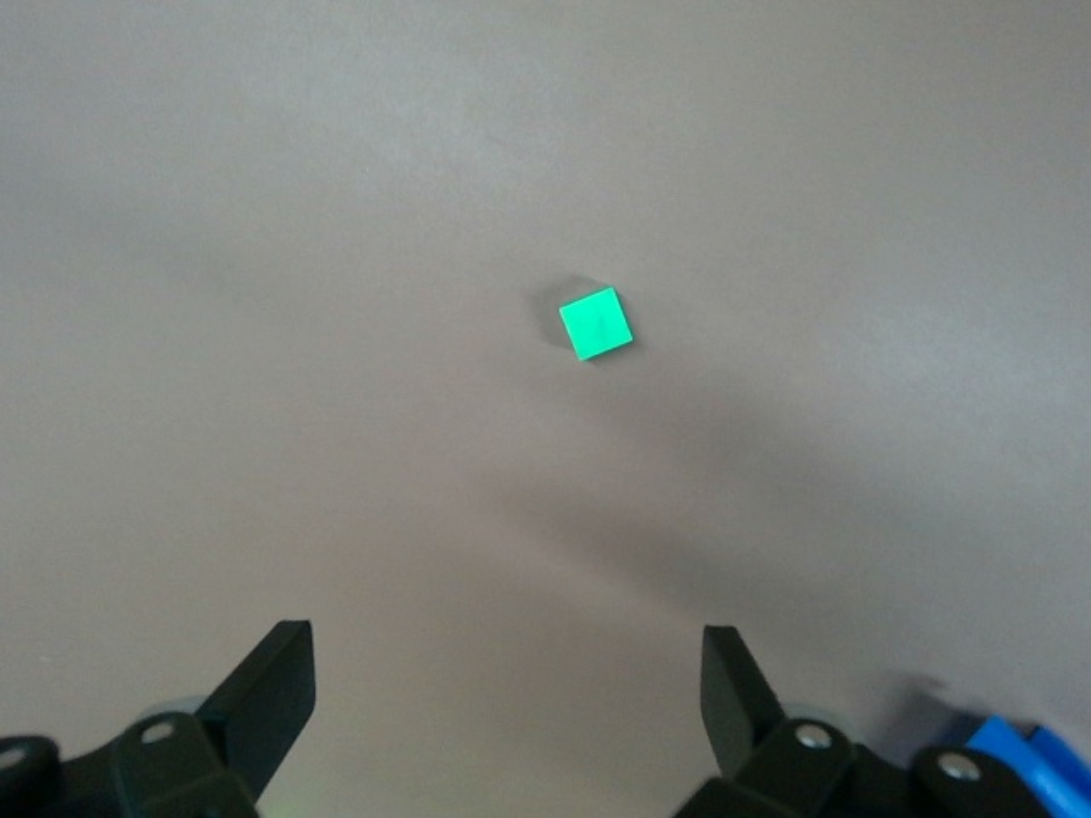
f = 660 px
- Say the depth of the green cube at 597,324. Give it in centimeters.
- 39 centimeters
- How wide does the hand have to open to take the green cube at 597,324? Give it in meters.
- 0.03 meters
